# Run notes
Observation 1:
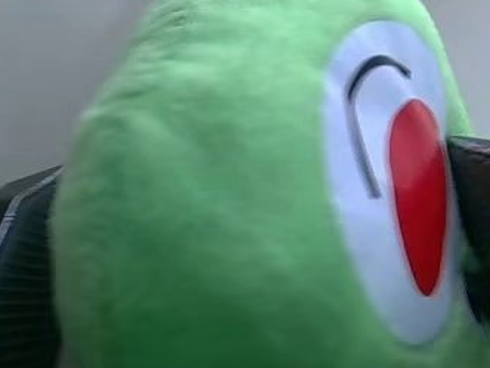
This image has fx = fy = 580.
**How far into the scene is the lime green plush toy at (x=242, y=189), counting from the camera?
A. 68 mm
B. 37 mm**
A

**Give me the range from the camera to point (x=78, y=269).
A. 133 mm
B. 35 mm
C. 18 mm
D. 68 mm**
D

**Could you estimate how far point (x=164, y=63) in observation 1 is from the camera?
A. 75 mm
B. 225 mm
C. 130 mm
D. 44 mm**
A

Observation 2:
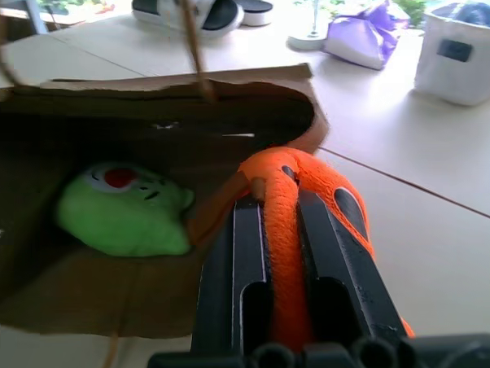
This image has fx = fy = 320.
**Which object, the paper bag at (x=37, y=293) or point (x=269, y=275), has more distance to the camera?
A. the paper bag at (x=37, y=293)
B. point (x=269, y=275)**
A

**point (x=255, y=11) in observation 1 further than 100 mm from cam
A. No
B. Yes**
A

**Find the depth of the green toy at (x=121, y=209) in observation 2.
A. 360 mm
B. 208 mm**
B

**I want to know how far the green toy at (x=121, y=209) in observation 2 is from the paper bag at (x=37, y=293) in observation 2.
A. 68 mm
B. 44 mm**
A

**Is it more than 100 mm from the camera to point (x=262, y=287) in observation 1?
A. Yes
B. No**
B

